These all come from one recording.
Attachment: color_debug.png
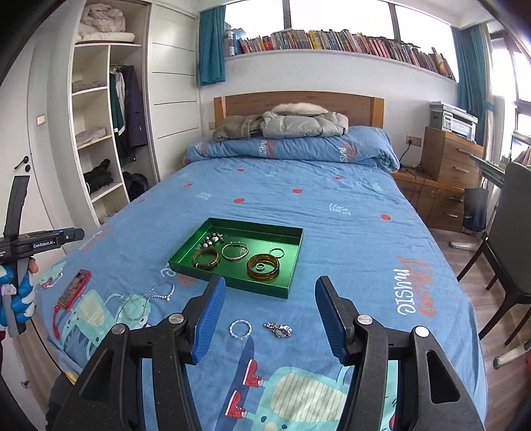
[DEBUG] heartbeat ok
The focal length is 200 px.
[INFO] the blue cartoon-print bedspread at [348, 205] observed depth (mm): 752
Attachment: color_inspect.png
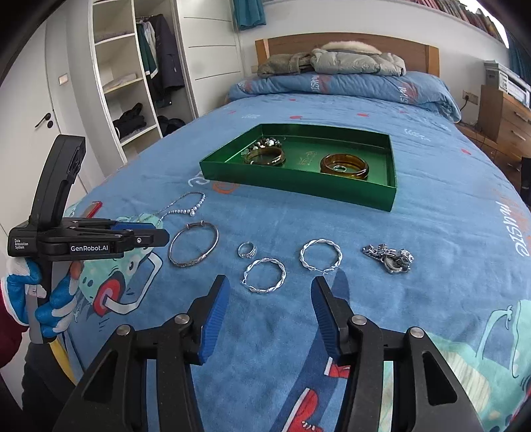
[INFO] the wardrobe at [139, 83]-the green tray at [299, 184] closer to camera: green tray
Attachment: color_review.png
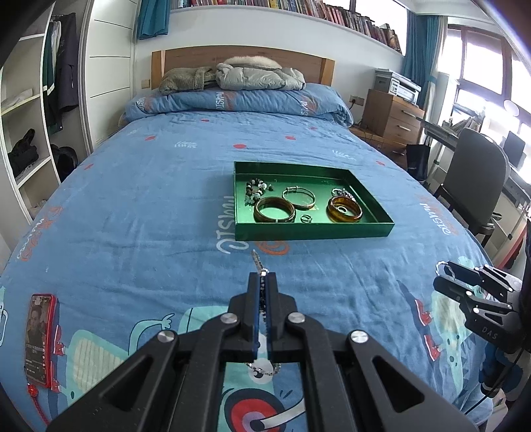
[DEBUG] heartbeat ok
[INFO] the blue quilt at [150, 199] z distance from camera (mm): 368
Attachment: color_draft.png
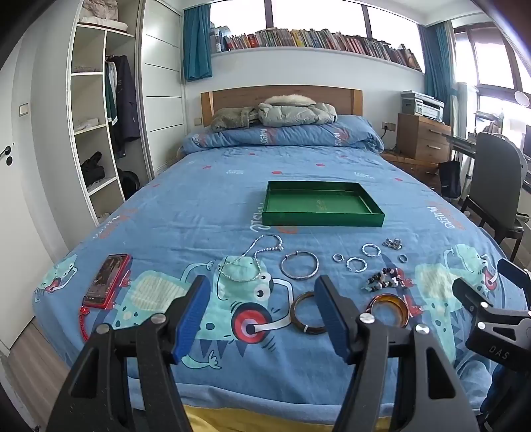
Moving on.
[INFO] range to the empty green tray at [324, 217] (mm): 448
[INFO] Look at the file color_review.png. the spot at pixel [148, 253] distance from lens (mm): 270
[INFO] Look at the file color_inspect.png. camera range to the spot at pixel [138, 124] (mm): 1057
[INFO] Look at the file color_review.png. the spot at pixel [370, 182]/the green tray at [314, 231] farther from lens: spot at pixel [370, 182]
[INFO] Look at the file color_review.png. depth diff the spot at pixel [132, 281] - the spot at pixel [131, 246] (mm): -42
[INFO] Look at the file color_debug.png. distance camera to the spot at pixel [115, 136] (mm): 1062
